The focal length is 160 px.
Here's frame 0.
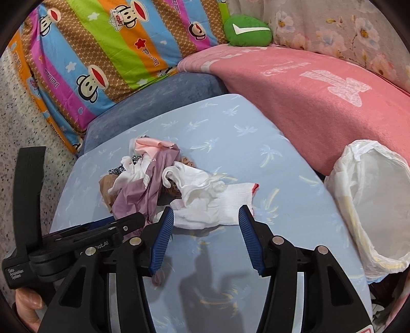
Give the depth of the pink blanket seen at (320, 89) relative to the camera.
0.284 m or so.
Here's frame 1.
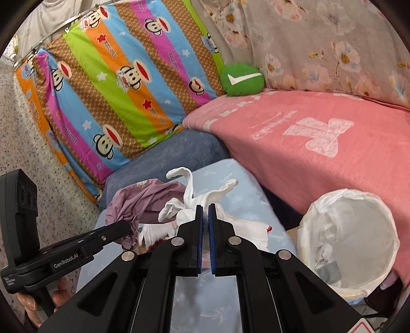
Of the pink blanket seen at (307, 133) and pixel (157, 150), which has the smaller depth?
I'd say the pink blanket seen at (307, 133).
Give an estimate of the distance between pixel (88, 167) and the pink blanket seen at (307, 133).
Somewhere around 1.189 m.
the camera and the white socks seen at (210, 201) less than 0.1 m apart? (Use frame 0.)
no
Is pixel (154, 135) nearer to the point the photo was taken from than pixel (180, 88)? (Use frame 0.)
yes
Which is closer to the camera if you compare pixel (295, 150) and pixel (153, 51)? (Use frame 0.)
Pixel (295, 150), it seems.
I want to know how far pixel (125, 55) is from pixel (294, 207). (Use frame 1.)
My estimate is 1.207 m.
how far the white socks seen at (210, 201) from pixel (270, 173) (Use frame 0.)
0.105 m or so.
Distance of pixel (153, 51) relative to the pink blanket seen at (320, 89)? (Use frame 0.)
Just about 0.899 m.
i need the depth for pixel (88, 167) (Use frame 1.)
About 0.837 m from the camera.
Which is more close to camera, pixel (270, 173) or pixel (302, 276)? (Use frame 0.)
Pixel (302, 276) is nearer.
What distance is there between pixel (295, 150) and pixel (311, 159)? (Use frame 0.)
The distance is about 0.219 m.
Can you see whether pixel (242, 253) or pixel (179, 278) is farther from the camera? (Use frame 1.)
Pixel (179, 278) is the more distant one.
